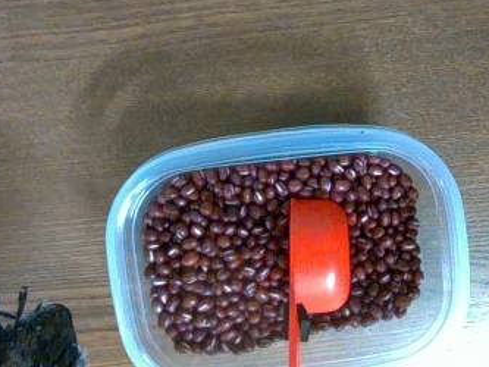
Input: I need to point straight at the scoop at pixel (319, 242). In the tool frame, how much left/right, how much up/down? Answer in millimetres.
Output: Right: 4 millimetres / down: 54 millimetres.
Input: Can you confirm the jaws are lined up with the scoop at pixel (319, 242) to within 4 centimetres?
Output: No.
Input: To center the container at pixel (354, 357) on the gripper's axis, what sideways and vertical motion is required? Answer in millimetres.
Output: Right: 21 millimetres / down: 108 millimetres.
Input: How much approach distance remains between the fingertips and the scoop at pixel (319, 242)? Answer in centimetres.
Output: 11.2 centimetres.
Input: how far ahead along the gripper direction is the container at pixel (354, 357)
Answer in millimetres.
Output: 95 millimetres.
